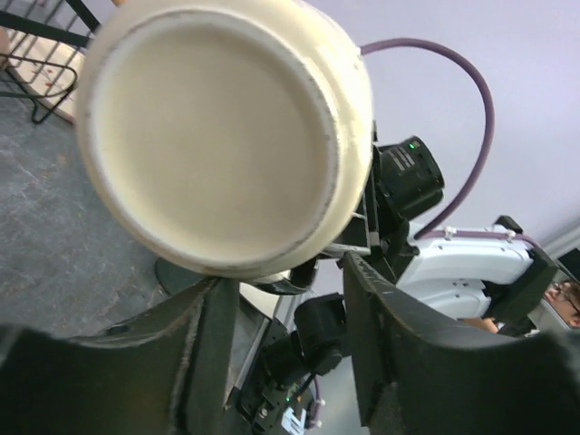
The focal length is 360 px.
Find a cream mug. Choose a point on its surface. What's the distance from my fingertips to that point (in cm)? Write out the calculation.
Where the fingertips would meet: pixel (291, 263), depth ~ 14.9 cm
Cream mug: pixel (224, 112), depth ~ 9.4 cm
Ahead = object depth - fingertip depth = 9.4 - 14.9 = -5.5 cm
Right of the fingertips ~ -1.7 cm
Down from the fingertips ~ -4.7 cm
Distance = sqrt(ahead**2 + right**2 + down**2) = sqrt((-5.5)**2 + (-1.7)**2 + (-4.7)**2) = 7.4 cm
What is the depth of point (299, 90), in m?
0.088
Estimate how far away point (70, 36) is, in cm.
36.4
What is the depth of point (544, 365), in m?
0.035
